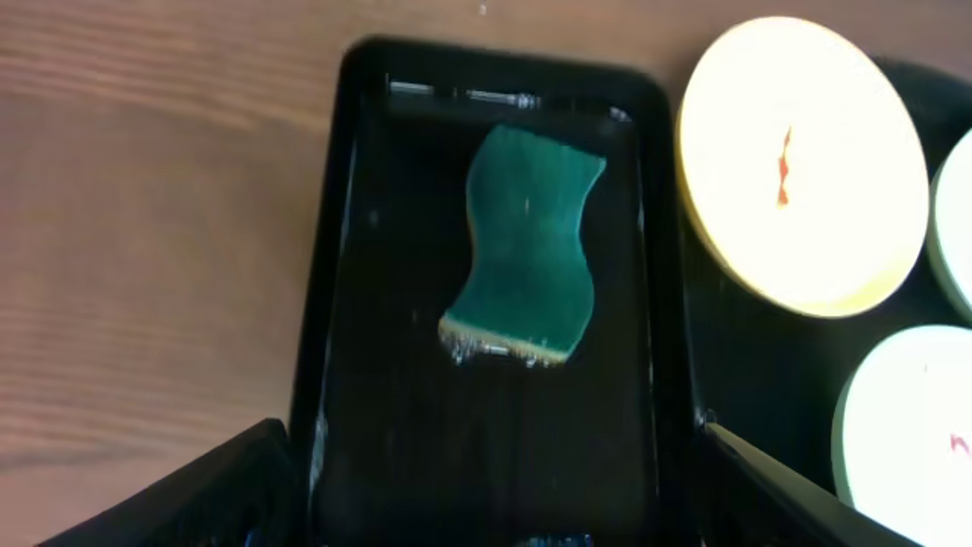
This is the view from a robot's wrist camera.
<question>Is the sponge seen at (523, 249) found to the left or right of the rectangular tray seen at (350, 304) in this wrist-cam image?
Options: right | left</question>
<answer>right</answer>
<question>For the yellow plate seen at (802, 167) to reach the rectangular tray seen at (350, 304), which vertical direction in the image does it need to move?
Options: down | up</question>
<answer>down</answer>
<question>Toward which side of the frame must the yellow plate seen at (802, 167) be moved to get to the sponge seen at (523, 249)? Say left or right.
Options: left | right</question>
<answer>left</answer>
